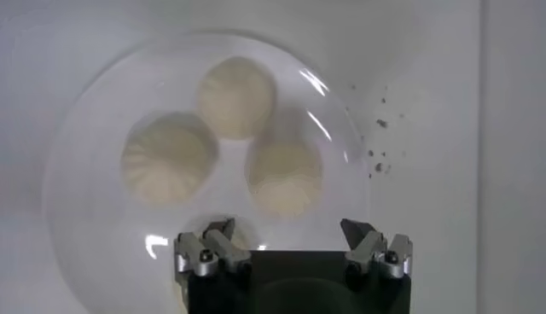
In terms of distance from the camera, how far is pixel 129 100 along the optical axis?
0.901 ft

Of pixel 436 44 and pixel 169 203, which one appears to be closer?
pixel 169 203

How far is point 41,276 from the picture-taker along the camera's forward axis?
26.1 centimetres

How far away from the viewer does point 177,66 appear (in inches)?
11.26

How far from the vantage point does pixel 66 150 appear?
0.838 ft

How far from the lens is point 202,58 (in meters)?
0.292

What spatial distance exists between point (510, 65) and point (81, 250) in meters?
0.570

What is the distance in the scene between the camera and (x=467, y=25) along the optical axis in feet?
1.263

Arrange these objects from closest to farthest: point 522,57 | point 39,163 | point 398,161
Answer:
point 39,163 < point 398,161 < point 522,57

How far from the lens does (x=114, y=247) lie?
27.0cm

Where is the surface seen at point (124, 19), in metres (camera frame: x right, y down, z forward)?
(-0.160, -0.149, 0.296)

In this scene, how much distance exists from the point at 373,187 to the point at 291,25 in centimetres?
21.5

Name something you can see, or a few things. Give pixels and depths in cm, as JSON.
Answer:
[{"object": "steamed baozi", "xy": [235, 96], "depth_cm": 30.4}, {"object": "plate", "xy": [86, 163], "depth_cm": 26.4}]

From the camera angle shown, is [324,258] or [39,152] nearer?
[324,258]

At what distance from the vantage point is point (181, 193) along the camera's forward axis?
28.5 centimetres

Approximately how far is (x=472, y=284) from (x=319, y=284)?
0.330m

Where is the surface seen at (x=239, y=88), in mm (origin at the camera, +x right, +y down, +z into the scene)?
(-40, -77, 304)

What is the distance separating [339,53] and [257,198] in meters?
0.200
